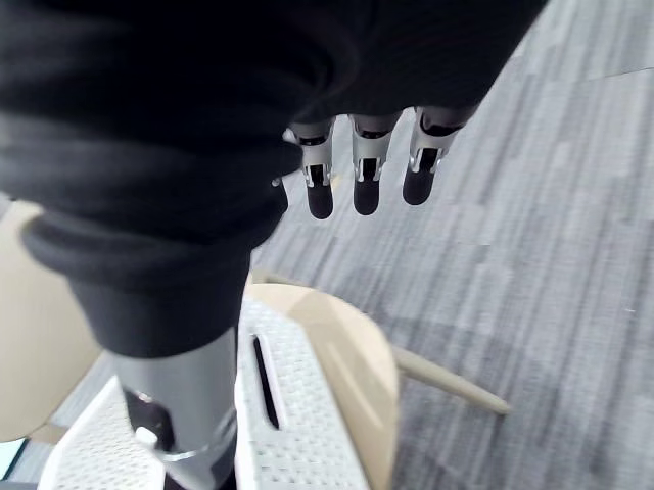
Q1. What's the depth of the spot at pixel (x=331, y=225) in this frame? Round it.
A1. 101 cm from the camera.

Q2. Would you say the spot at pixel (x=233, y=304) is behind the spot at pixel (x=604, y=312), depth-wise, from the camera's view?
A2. No.

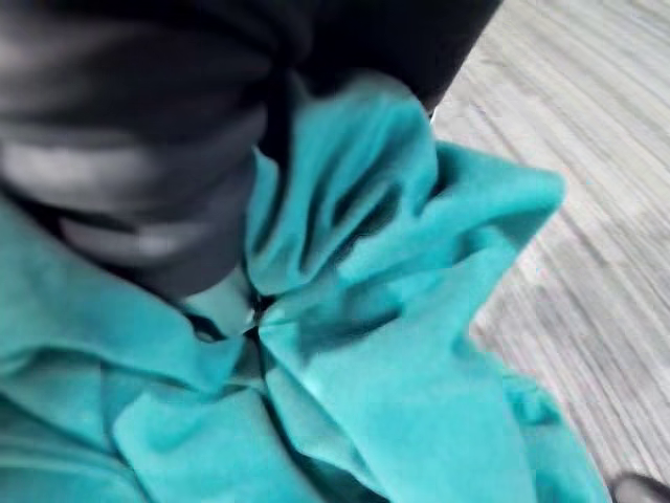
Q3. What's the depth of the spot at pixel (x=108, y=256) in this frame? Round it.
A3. 7 cm from the camera.

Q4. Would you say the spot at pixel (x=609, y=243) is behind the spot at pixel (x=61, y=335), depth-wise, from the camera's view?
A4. Yes.

